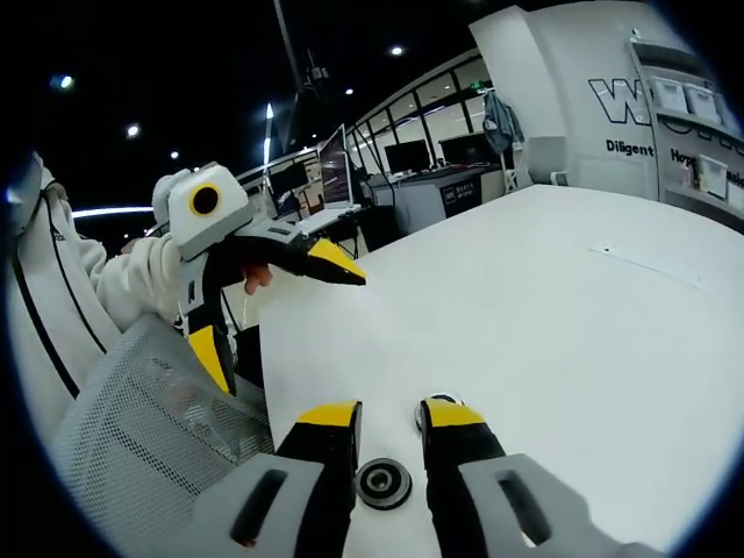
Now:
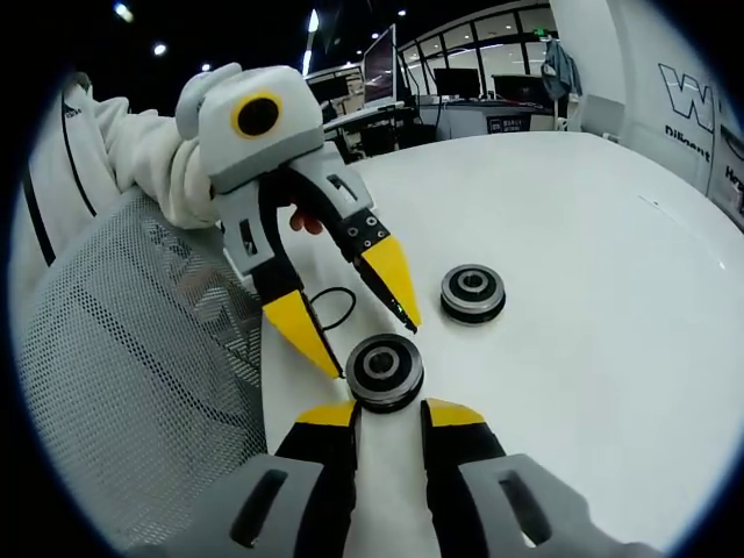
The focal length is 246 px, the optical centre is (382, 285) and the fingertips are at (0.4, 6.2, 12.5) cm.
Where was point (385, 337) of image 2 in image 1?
[379, 461]
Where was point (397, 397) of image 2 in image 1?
[392, 502]
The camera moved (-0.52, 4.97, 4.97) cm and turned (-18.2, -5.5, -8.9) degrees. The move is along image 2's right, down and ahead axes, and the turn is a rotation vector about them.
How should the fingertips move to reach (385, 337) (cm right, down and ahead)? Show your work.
In image 1: (379, 461)
Lens distortion: too large to triangulate
Depth ~ 13.9 cm
Right of the camera = (x - centre x) * depth / focal length = (385 - 382) * 13.9 / 246 = 0.2 cm
Down from the camera = (y - centre y) * depth / focal length = (337 - 285) * 13.9 / 246 = 2.9 cm
Offset = (right, down, depth) - fingertips = (0.2, 2.9, 13.9) - (0.4, 6.2, 12.5) = (-0.2, -3.3, 1.4) cm
Is that point where the fingertips would close? no
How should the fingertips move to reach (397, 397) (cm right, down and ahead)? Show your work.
In image 1: (392, 502)
Lens distortion: too large to triangulate
Depth ~ 11.2 cm
Right of the camera ~ 0.7 cm
Down from the camera ~ 5.5 cm
Offset = (right, down, depth) - fingertips = (0.7, 5.5, 11.2) - (0.4, 6.2, 12.5) = (0.3, -0.7, -1.3) cm
Is that point where the fingertips would close? yes
